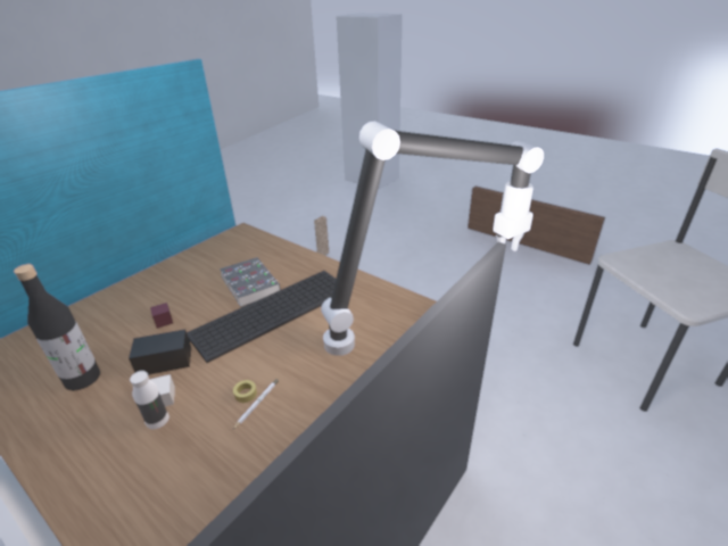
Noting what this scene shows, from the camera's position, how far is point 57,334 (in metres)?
0.912

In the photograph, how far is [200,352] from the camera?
1066mm

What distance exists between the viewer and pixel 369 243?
282.2cm

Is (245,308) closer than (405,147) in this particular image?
No

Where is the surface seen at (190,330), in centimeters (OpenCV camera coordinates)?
(-44.2, 14.6, 113.3)

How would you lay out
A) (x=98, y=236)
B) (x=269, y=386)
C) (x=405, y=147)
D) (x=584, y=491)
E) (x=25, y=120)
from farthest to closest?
(x=584, y=491)
(x=98, y=236)
(x=25, y=120)
(x=269, y=386)
(x=405, y=147)

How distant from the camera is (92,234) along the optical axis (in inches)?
51.58

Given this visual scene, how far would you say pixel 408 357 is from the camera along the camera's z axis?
0.783 m

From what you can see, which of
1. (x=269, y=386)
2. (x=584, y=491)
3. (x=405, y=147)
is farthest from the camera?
(x=584, y=491)

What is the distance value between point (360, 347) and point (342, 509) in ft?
1.280

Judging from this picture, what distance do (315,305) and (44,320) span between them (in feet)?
1.962

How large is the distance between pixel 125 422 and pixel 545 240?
2.390m

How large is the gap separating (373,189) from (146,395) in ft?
1.948

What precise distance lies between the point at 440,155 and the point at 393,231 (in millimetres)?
2040

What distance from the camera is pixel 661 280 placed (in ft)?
5.345

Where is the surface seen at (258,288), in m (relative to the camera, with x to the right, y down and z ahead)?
(-0.296, 0.043, 1.251)

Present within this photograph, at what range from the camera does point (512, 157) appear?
3.240ft

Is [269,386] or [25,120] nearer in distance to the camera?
[269,386]

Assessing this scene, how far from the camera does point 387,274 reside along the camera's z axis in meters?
2.527

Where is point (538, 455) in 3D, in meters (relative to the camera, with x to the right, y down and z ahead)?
(0.612, 0.640, 1.562)

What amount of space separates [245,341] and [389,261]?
163.0 cm

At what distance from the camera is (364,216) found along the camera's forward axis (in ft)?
2.969
